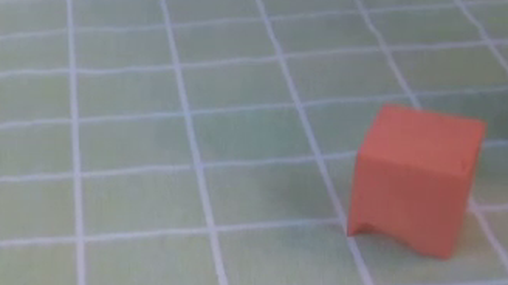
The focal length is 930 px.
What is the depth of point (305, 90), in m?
0.404
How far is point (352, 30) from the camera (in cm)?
44.3
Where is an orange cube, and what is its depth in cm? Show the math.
Pixel: (415, 178)
Edges: (397, 241), (427, 113)
Apparent span = sqrt((427 - 397)**2 + (241 - 113)**2) = 131 px
Actual span ~ 4.5 cm
Distance from the camera = focal length * actual span / apparent span = 930 * 4.5 / 131 = 31.9 cm
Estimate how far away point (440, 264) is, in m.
0.318
